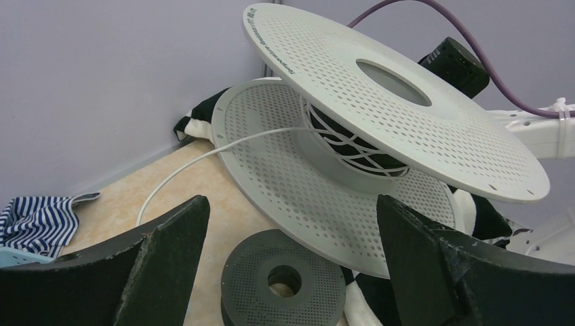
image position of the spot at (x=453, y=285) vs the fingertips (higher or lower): lower
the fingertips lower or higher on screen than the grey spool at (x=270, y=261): higher
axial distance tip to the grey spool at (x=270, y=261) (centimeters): 10.9
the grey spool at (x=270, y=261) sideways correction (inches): left by 1.5
